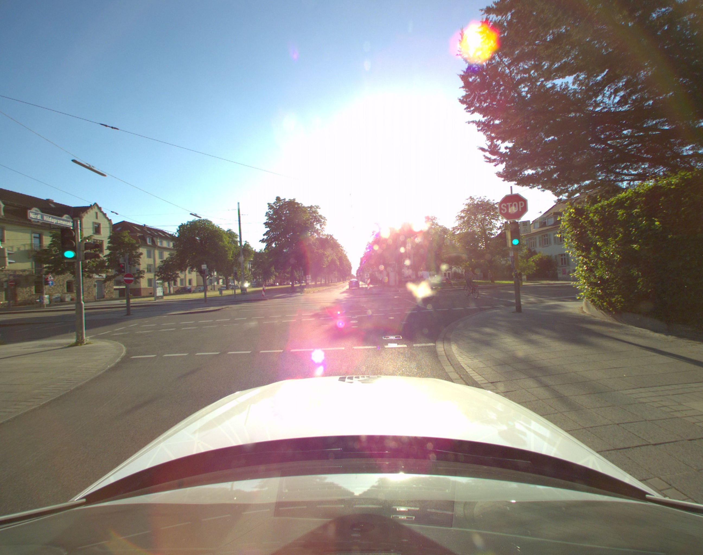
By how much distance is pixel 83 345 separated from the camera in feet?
23.0

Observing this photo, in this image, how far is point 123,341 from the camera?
767 centimetres

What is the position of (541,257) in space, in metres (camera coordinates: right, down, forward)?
(26.15, -2.61, 37.10)

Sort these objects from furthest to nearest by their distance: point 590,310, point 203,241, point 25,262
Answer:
point 203,241
point 25,262
point 590,310

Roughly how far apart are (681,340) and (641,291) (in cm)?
135

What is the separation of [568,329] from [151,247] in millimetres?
76326

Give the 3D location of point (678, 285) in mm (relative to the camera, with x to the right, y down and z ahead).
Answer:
(5937, 167, 4850)

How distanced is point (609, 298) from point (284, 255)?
32.6m

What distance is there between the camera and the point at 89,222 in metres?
46.9

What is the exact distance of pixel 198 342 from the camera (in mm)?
6892

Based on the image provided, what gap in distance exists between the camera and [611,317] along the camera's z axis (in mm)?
6496

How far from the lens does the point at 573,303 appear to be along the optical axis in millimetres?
10491

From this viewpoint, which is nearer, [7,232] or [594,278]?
[594,278]

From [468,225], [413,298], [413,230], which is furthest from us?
[468,225]

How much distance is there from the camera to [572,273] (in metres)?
7.73

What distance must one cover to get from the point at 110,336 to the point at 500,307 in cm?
1448

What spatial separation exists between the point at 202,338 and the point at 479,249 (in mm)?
31359

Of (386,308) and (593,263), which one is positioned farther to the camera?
(386,308)

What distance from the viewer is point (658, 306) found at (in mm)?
5263

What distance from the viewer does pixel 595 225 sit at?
20.8 ft

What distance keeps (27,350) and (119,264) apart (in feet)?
27.9

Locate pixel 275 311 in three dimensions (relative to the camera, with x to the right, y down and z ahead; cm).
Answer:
(-396, 175, 1295)

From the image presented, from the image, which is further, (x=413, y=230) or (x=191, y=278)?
(x=191, y=278)
